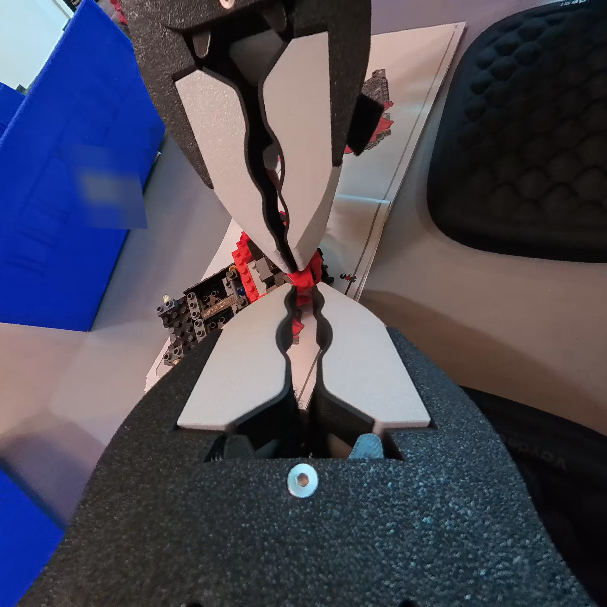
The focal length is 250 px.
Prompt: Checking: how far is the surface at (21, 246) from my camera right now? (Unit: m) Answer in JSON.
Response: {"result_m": 0.187}

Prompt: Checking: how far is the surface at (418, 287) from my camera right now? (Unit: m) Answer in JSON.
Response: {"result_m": 0.155}

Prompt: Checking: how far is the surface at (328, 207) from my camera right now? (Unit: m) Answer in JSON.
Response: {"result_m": 0.119}

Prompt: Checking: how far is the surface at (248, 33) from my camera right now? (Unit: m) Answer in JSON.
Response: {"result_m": 0.100}

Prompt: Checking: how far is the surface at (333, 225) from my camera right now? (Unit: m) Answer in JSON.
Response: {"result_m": 0.189}

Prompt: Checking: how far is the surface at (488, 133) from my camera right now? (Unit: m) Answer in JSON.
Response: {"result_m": 0.153}

